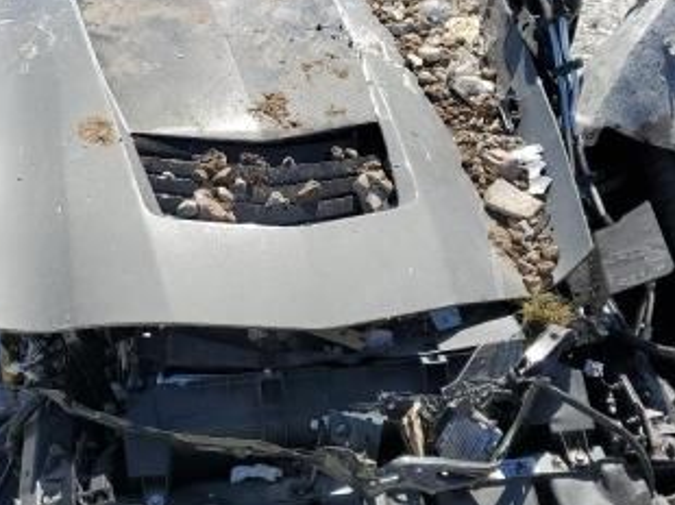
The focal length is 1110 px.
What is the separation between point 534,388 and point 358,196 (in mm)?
586

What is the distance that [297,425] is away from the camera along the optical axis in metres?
2.20

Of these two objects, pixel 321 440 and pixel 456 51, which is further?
pixel 456 51

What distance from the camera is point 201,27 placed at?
9.63 feet

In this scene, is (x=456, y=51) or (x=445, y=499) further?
(x=456, y=51)

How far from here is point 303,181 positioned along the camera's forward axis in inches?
98.6

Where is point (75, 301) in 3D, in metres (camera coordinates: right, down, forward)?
(-0.51, 0.10, 2.14)

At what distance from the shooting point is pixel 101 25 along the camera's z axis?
2.93 m

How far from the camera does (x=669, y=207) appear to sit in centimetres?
274

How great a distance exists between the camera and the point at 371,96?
2710 millimetres

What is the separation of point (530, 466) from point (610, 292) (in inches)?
19.1

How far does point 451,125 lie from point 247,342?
2.71ft

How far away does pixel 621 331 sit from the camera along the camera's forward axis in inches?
97.3

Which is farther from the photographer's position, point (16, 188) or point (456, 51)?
point (456, 51)

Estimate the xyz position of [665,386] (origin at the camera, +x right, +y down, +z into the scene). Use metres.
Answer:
(0.68, 0.28, 2.43)

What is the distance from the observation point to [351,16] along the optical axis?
9.89ft

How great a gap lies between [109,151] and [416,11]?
106 cm

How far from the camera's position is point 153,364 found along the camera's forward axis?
226cm

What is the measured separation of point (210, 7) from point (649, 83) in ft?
3.87

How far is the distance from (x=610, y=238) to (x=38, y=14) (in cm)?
159

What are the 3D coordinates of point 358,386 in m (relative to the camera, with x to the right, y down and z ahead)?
(0.04, 0.26, 2.25)
